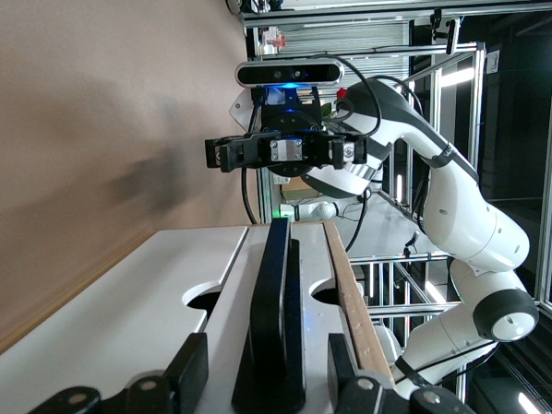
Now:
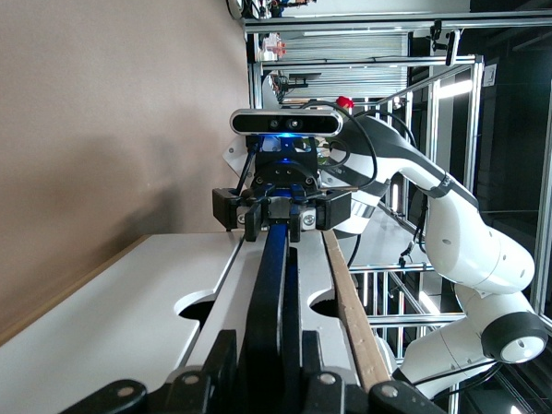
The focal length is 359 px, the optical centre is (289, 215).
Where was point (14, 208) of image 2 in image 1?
[28, 208]
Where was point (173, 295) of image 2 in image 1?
[181, 287]
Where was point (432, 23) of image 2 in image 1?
[432, 11]
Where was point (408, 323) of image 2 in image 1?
[414, 312]
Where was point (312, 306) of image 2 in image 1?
[313, 295]
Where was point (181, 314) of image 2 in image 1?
[189, 305]
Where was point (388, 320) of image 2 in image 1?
[394, 310]
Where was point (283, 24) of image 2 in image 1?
[283, 17]
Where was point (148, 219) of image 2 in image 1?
[154, 216]
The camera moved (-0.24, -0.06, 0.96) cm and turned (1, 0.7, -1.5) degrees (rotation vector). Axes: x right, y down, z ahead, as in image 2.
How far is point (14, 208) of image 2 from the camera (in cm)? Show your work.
In image 1: (28, 208)
Lens distortion: small
With the camera's turn undone = (28, 208) rotated by (-1, -0.7, 1.5) degrees = (22, 207)
Shift in x = 22 - 14 = 8 px, too small to triangulate
Estimated depth ≈ 22.1 cm
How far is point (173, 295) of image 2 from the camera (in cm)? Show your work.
In image 1: (181, 287)
Lens distortion: small
With the camera's turn undone = (181, 287) rotated by (-1, -0.7, 1.5) degrees = (174, 291)
Shift in y = 291 - 295 = -4 px, too small to triangulate
Estimated depth ≈ 24.4 cm
